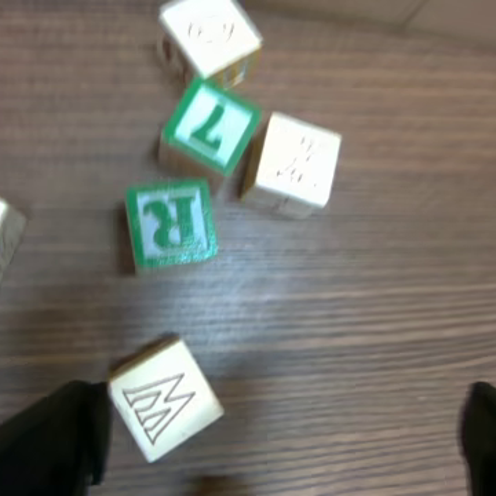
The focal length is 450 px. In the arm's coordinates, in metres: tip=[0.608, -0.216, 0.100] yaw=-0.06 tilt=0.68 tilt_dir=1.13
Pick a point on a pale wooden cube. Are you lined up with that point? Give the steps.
Pale wooden cube: pixel (164, 398)
Spot straight below the gripper: (209, 374)
Offset right in the image: about -0.016 m
Offset up in the image: about -0.008 m
Image right, in the arm's axes = (cos(yaw), sin(yaw)) = (cos(-0.06), sin(-0.06)) = (0.998, -0.060)
Image up, in the arm's axes = (-sin(yaw), cos(yaw)) = (0.060, 0.998)
Move = offset right * image right + offset up * image up = -0.016 * (0.998, -0.060) + (-0.008) * (0.060, 0.998) = (-0.016, -0.007) m
Goal = tip + move = (0.608, -0.216) + (-0.016, -0.007) = (0.592, -0.223) m
Distance to move = sqrt((-0.016)^2 + (-0.007)^2) = 0.017 m
Lined up (within 0.02 m)? 0.017 < 0.02, so yes
